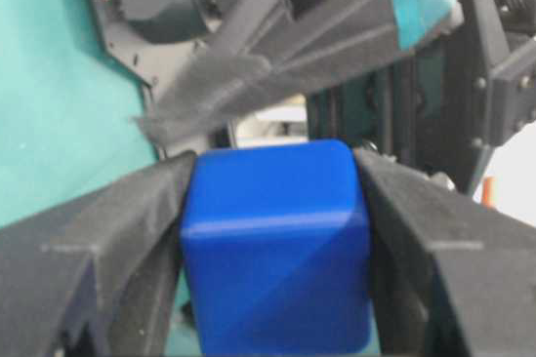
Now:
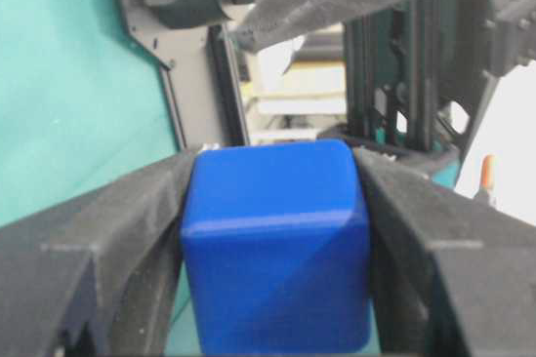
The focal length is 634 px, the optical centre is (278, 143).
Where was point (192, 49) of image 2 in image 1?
[177, 65]
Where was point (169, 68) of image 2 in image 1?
[151, 86]
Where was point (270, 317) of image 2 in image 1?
moved
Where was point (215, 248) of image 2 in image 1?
moved
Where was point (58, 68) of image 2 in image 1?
[26, 88]
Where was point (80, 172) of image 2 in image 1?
[50, 199]
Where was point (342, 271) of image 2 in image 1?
moved
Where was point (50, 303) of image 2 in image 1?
on the gripper
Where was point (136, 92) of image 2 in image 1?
[114, 111]
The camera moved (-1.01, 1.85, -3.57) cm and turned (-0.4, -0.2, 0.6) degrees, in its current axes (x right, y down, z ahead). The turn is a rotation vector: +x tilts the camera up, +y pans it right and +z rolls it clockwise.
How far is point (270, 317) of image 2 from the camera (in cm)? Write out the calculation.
Match in image 1: it moved, so can't triangulate
Estimated depth ~ 13.8 cm
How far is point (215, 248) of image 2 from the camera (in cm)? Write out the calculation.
Match in image 1: it moved, so can't triangulate
Estimated depth ~ 13.3 cm
